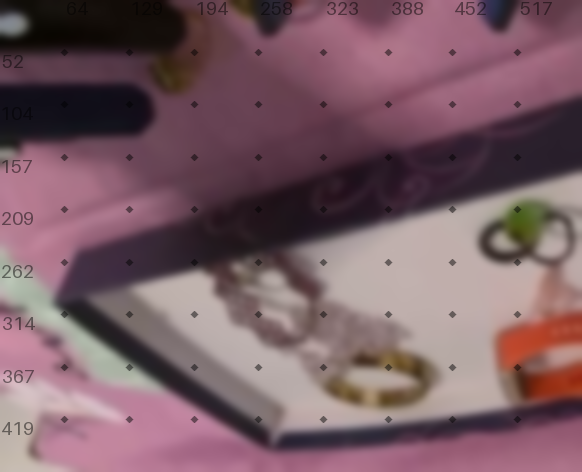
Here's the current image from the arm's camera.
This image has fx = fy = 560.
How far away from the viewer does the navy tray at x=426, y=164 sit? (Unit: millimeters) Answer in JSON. {"result_mm": 164}
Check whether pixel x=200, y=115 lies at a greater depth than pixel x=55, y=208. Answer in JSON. {"result": false}
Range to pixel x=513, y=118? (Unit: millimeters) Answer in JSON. {"result_mm": 155}
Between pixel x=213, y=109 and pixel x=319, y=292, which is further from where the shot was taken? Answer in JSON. {"result": "pixel x=319, y=292"}
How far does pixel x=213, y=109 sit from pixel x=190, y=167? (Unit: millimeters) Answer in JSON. {"result_mm": 31}
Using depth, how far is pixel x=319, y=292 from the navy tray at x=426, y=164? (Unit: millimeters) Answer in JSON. {"result_mm": 96}
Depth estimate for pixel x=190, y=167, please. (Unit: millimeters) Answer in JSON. {"result_mm": 202}
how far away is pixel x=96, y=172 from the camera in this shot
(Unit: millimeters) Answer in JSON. {"result_mm": 215}
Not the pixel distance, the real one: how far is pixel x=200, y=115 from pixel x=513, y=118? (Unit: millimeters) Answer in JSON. {"result_mm": 101}
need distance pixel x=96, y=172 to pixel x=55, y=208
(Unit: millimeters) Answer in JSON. {"result_mm": 42}
